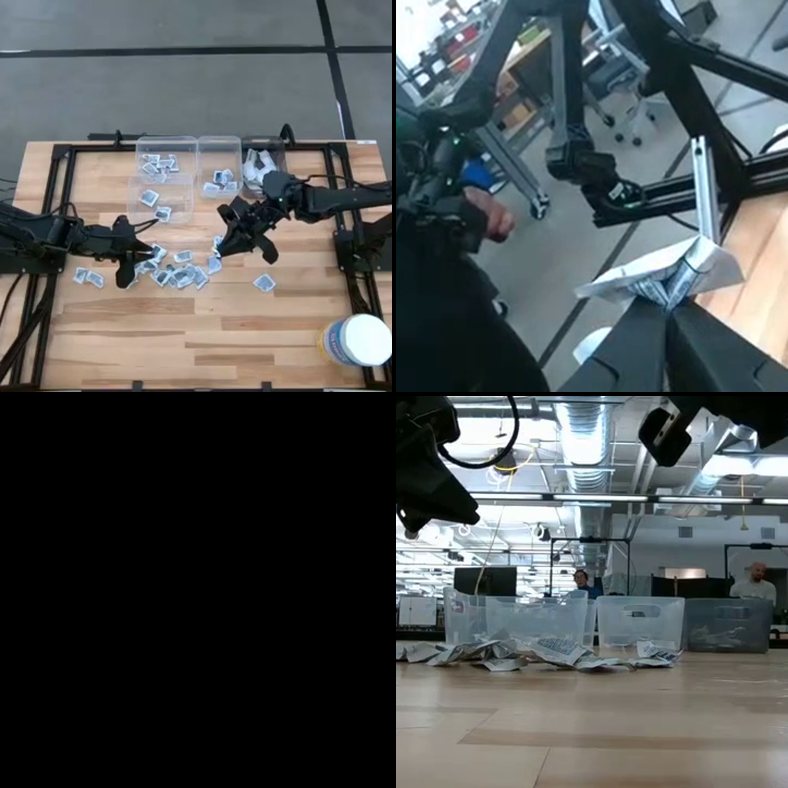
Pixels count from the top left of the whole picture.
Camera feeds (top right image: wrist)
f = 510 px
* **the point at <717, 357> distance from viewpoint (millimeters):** 73
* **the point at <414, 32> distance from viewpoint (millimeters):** 4492
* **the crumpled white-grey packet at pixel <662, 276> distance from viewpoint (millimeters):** 102
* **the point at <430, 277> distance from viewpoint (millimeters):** 692
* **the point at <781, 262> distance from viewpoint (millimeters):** 531
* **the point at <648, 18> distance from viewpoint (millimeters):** 580
